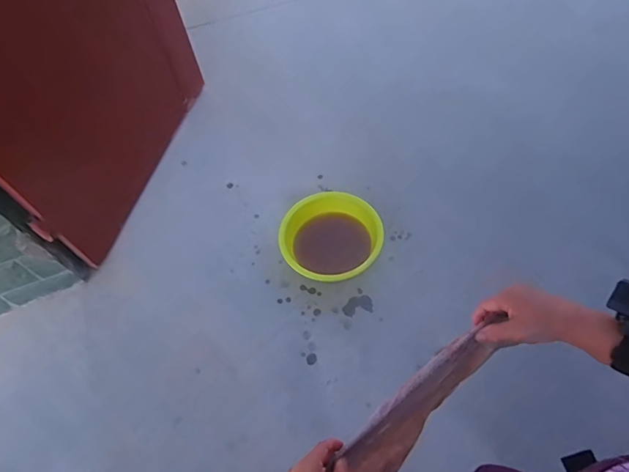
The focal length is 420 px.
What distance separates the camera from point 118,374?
130.9 centimetres

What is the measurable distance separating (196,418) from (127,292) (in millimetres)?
505

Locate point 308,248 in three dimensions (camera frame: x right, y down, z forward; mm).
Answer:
(-19, 42, 1449)

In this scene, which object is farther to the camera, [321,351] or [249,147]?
[249,147]

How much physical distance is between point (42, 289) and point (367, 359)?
3.646ft

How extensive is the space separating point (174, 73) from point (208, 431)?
1396 millimetres

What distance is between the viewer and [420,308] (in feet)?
4.663

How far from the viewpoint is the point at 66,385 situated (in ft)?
4.305

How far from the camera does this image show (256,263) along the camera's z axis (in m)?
1.532

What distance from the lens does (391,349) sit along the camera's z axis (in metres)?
1.351

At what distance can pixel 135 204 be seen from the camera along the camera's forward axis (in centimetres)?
172.5

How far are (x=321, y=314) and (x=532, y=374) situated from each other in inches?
26.91

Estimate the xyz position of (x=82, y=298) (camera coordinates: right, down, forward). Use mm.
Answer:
(-805, 217, 1486)

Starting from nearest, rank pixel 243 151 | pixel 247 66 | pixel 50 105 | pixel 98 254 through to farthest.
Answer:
1. pixel 50 105
2. pixel 98 254
3. pixel 243 151
4. pixel 247 66

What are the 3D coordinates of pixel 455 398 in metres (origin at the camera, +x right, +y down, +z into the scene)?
(0.452, 0.520, 1.319)

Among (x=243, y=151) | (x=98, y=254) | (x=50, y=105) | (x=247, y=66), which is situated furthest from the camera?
(x=247, y=66)

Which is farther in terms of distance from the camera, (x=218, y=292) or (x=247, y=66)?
(x=247, y=66)

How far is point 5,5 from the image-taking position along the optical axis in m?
1.228

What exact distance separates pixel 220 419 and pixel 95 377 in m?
0.405

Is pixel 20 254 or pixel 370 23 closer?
pixel 20 254

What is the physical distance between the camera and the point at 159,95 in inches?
68.87

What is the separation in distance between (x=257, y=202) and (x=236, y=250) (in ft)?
0.714

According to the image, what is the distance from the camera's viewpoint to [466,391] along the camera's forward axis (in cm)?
131.6
